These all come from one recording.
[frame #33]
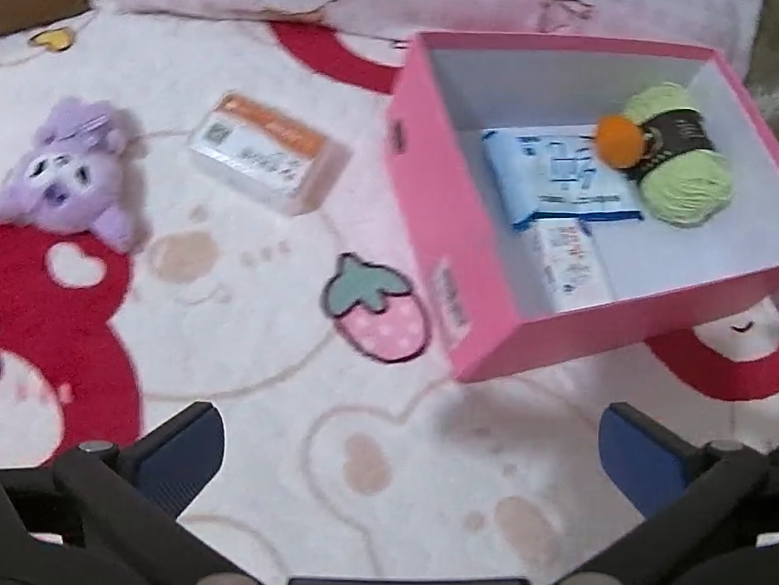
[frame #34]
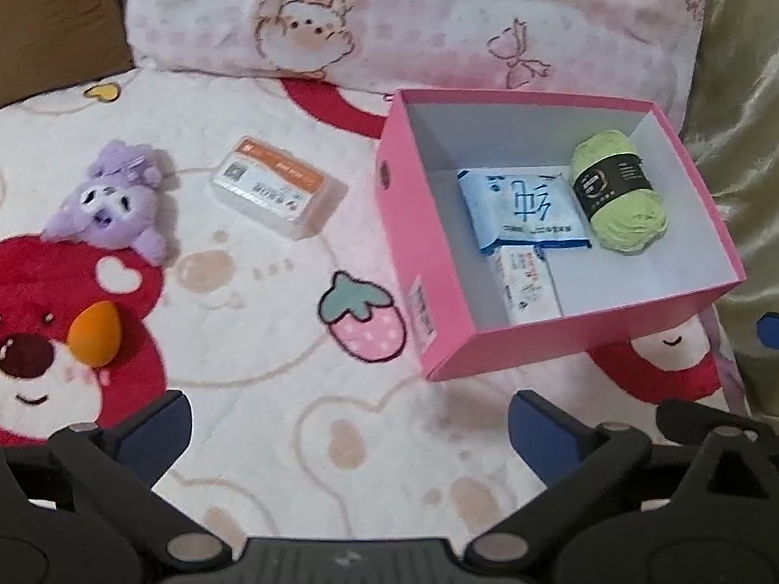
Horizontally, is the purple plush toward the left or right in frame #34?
Left

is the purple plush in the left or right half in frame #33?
Left

